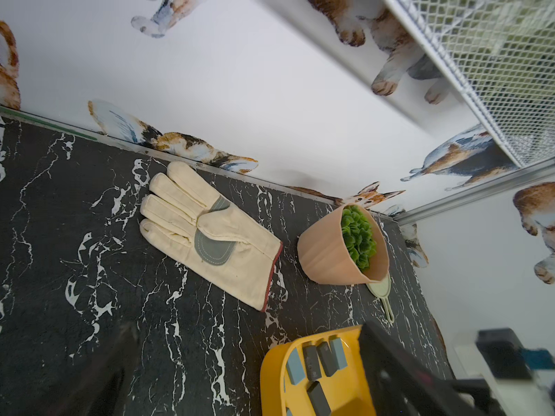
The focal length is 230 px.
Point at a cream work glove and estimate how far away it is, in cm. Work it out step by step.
Pixel: (197, 227)
Opposite edges: (149, 188), (270, 287)
Span in pixels = √((270 - 149)² + (287 - 188)²) = 156 px
Actual span ≈ 24.3 cm
Distance from the camera = focal length × actual span / span in pixels = 230 × 24.3 / 156 = 35.8 cm
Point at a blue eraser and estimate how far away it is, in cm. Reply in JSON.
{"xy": [294, 366], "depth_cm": 36.3}
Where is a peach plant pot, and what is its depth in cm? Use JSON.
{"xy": [329, 266], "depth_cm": 39.6}
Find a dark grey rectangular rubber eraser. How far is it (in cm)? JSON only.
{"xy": [315, 390], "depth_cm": 36.6}
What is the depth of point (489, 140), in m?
0.494
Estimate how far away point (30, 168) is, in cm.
27.9
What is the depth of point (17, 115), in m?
0.304
